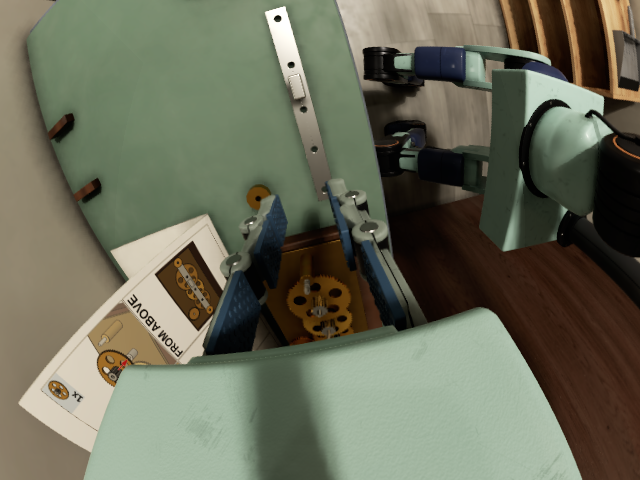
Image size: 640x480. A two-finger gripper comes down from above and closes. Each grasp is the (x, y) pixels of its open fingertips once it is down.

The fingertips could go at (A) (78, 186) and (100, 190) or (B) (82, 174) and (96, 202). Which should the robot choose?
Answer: B

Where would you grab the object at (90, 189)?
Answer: [[84, 177], [94, 199]]

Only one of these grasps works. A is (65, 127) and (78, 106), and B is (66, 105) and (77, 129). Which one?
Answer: B

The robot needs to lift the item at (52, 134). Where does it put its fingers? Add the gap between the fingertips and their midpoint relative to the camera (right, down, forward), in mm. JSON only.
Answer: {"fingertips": [[59, 115], [67, 136]], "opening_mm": 34, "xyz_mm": [-340, -151, 202]}

